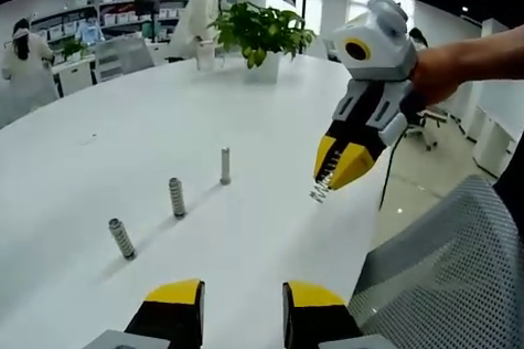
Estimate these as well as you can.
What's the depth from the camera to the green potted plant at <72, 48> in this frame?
Approx. 224 cm
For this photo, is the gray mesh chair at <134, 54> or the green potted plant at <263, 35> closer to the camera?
The green potted plant
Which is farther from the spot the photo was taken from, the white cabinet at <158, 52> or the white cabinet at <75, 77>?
The white cabinet at <158, 52>
